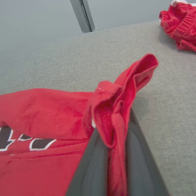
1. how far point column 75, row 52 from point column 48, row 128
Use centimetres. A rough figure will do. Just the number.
17
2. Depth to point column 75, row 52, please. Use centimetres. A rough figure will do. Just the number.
28
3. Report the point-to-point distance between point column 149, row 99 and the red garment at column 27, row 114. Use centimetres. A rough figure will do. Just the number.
14
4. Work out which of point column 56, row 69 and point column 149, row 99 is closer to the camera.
point column 149, row 99
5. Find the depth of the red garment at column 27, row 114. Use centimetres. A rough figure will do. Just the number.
17
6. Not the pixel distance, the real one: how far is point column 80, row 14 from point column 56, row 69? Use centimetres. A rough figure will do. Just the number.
46
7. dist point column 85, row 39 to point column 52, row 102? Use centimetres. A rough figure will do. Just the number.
21
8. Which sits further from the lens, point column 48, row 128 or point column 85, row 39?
point column 85, row 39
